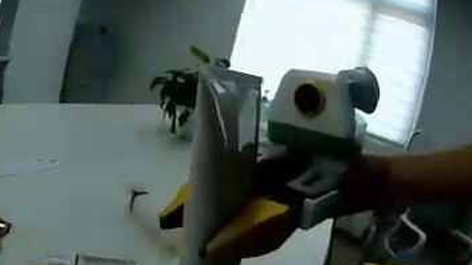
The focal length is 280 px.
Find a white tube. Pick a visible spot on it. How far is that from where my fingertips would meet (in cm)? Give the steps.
Where the fingertips would meet: pixel (197, 251), depth: about 12.4 cm
White tube: pixel (211, 210), depth: about 13.1 cm
Ahead = object depth - fingertip depth = 13.1 - 12.4 = 0.7 cm
Right of the fingertips: about 0.6 cm
Down from the fingertips: about -1.8 cm
Total distance = sqrt(ahead^2 + right^2 + down^2) = sqrt(0.7^2 + 0.6^2 + (-1.8)^2) = 2.0 cm
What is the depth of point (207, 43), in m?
2.807
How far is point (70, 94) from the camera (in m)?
3.827
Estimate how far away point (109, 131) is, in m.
0.961
